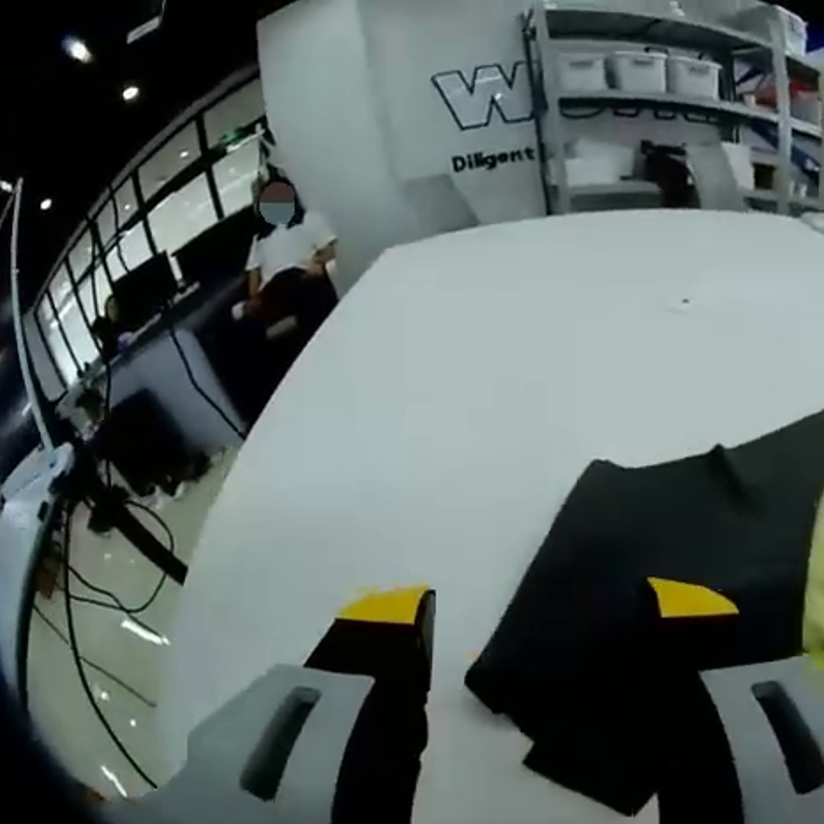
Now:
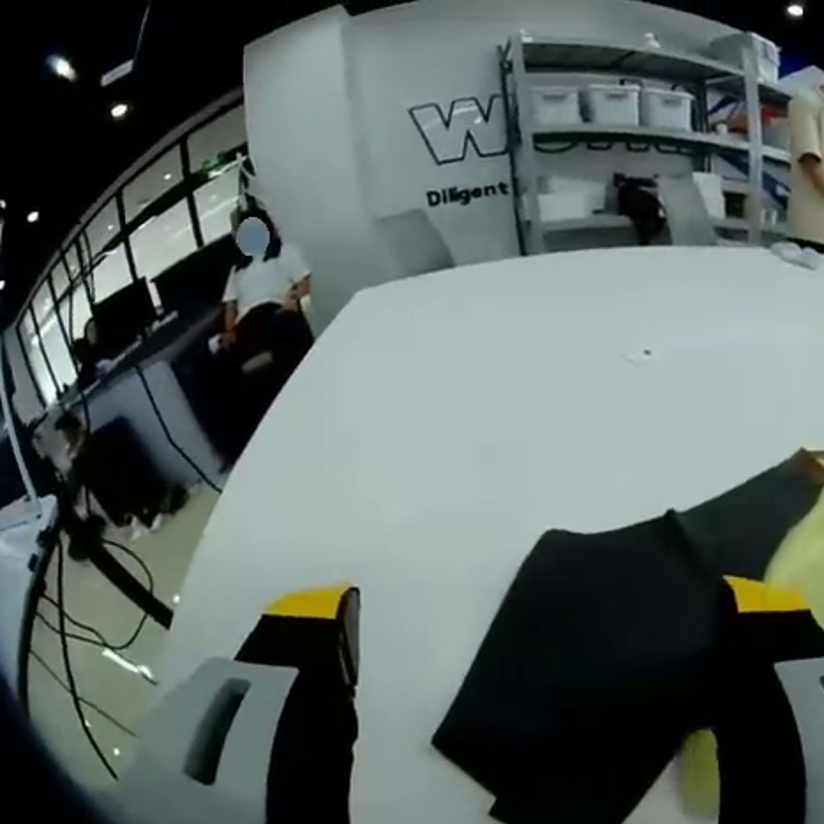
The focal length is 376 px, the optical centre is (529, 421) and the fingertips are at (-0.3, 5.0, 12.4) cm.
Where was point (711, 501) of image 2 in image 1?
[757, 440]
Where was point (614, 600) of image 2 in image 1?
[664, 532]
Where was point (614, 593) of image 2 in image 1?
[664, 525]
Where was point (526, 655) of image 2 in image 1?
[574, 586]
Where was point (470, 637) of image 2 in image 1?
[515, 563]
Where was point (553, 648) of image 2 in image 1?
[602, 580]
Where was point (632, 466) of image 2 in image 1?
[674, 403]
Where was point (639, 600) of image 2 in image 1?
[689, 533]
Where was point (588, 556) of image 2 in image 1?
[635, 488]
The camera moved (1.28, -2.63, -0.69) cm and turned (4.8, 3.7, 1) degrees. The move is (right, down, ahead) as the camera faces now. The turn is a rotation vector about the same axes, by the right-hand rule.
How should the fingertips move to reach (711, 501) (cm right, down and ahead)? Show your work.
Match in image 1: (757, 440)
Lens distortion: too large to triangulate
Depth by eye ≈ 23.5 cm
Right of the camera ≈ 12.6 cm
Down from the camera ≈ 5.6 cm
Offset = (right, down, depth) − fingertips = (12.6, 5.6, 23.5) − (-0.3, 5.0, 12.4) = (12.9, 0.6, 11.1) cm
Between the fingers? no
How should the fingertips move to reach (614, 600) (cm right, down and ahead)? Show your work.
Match in image 1: (664, 532)
Lens distortion: too large to triangulate
Depth by eye ≈ 18.4 cm
Right of the camera ≈ 4.6 cm
Down from the camera ≈ 9.8 cm
Offset = (right, down, depth) − fingertips = (4.6, 9.8, 18.4) − (-0.3, 5.0, 12.4) = (4.9, 4.8, 6.0) cm
Between the fingers? no
